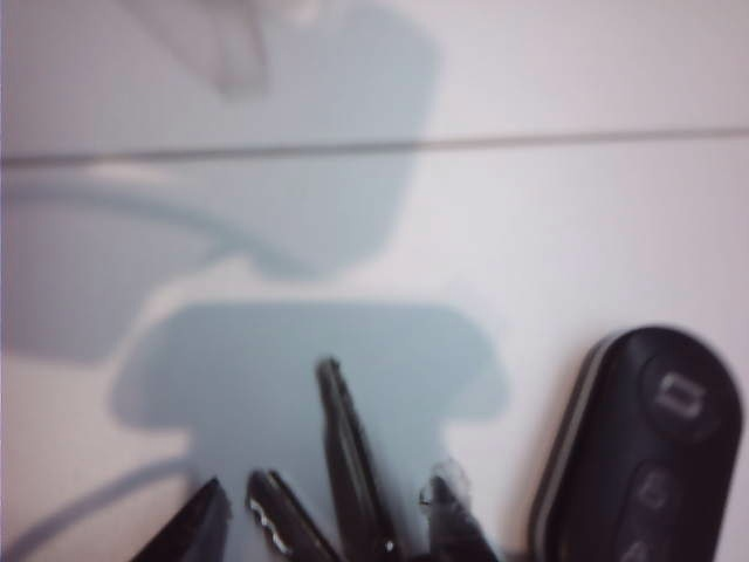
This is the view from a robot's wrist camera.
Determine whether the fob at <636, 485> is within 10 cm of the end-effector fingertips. Yep
